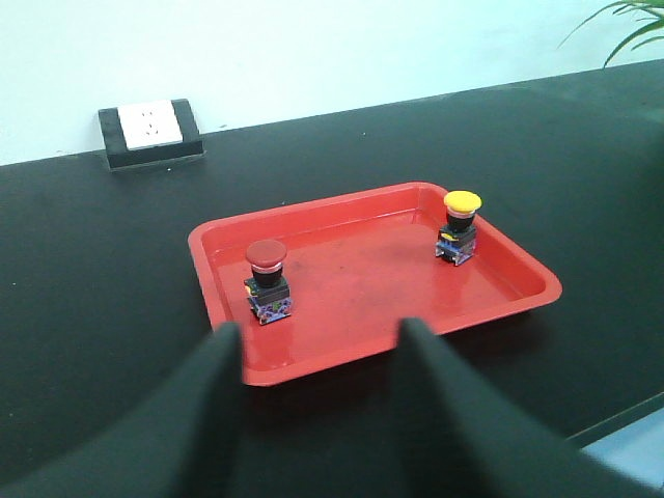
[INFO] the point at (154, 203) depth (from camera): 71.3 cm.
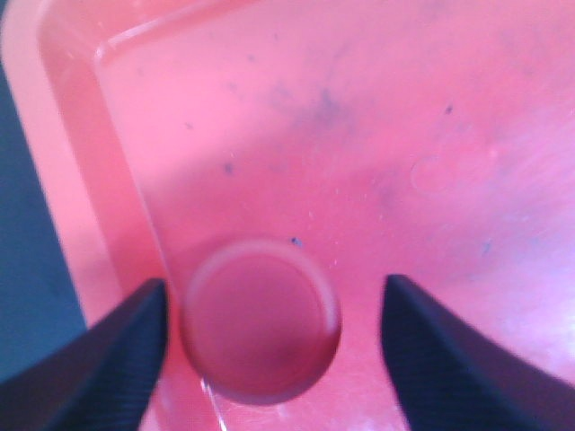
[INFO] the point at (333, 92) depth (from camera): 19.9 cm.
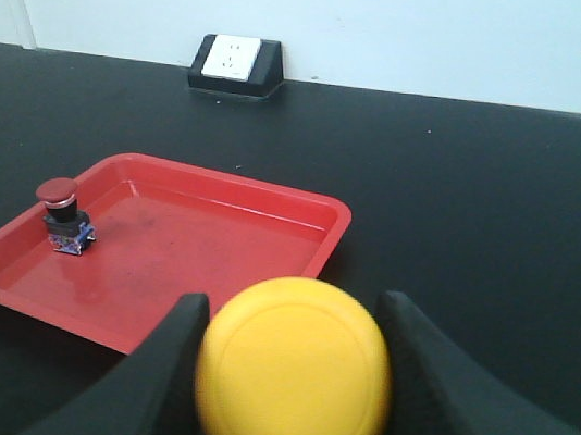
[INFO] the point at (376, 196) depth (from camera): 65.0 cm.
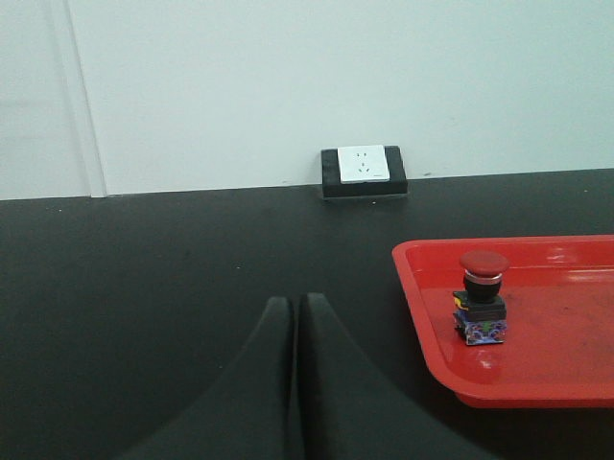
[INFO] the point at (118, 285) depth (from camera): 57.1 cm.
